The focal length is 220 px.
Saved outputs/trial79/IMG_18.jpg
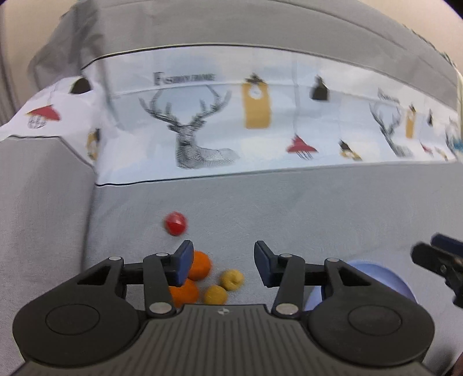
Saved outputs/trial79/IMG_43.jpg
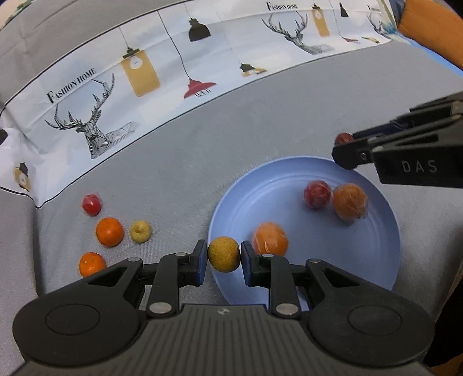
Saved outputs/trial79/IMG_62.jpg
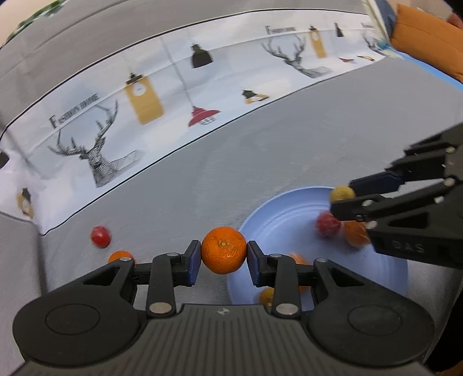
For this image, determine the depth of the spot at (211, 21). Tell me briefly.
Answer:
Roughly 16.8 in.
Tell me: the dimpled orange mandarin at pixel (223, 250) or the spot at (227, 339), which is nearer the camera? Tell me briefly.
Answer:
Closer: the spot at (227, 339)
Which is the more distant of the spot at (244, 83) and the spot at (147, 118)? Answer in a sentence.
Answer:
My answer is the spot at (244, 83).
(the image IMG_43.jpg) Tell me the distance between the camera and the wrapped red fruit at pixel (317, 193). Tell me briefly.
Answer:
Roughly 8.5 in from the viewpoint.
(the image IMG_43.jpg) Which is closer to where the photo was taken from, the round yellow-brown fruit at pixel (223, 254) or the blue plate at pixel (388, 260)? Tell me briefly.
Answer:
The round yellow-brown fruit, by the look of it.
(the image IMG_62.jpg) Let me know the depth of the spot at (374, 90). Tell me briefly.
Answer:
17.0 in, roughly.
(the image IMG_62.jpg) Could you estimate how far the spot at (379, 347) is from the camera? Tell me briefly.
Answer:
Roughly 1.4 in.
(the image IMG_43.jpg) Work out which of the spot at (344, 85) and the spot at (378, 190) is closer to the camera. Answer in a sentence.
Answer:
The spot at (378, 190) is nearer.
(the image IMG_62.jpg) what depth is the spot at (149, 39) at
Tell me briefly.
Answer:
Close to 15.3 in.
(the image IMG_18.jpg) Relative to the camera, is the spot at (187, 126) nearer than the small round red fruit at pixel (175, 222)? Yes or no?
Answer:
No
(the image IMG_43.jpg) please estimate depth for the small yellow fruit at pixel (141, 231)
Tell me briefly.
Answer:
9.5 in, roughly.
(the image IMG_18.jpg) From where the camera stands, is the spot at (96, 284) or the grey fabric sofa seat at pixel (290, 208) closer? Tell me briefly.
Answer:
The spot at (96, 284).
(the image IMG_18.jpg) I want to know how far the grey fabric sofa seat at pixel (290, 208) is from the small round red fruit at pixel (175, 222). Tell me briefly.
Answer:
Roughly 7.4 in.
